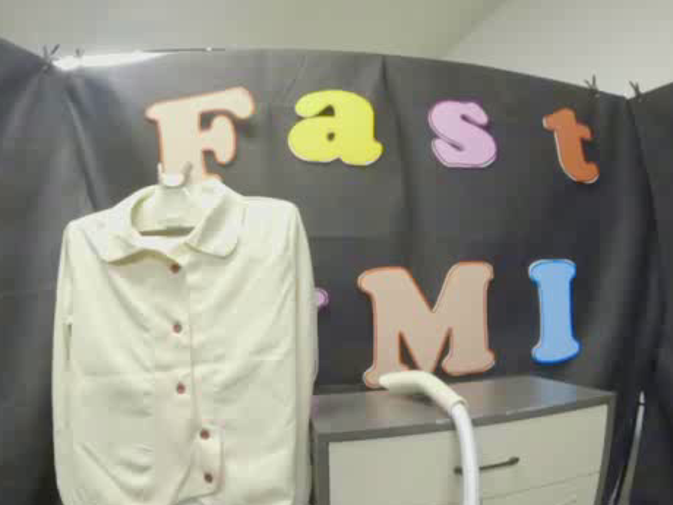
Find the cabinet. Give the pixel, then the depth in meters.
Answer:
[400,474], 0.624 meters

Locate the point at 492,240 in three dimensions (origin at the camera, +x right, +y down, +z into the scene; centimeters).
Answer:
(40.2, -4.5, 119.9)

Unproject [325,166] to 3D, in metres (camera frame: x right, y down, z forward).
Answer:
(-0.023, -0.243, 1.154)

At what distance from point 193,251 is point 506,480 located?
64.9cm

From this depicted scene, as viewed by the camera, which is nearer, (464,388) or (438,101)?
(464,388)

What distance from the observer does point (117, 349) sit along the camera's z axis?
652mm

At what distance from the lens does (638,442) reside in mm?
1186

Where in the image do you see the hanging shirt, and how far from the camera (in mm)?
(185, 372), 653 mm

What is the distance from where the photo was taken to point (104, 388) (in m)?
0.630

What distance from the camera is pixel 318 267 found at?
110.0cm

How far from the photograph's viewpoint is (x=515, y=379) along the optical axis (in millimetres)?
1017

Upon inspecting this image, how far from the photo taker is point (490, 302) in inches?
45.97

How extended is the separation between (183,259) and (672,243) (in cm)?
137.5

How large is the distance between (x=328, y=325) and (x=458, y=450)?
0.501m

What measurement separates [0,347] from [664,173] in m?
1.830

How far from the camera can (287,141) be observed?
1.146 meters

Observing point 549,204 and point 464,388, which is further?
point 549,204

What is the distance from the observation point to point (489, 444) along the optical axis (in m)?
0.655

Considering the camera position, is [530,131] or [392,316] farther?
[530,131]
